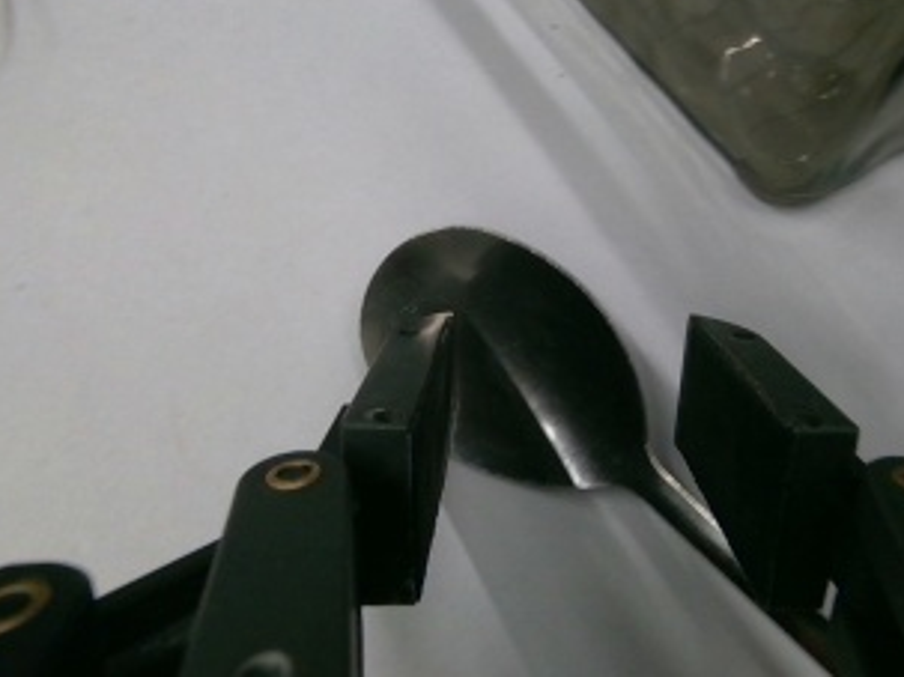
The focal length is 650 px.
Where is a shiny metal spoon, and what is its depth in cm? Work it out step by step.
Pixel: (550, 407)
Endpoints: (506, 476), (630, 363)
Size in pixels = √((630 − 506)² + (476 − 363)²) = 168 px
Real size ≈ 2.5 cm
Distance = focal length × real size ÷ size in pixels = 650 × 2.5 ÷ 168 = 9.7 cm
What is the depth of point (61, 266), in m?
0.128
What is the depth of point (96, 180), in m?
0.137
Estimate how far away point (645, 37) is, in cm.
13.2
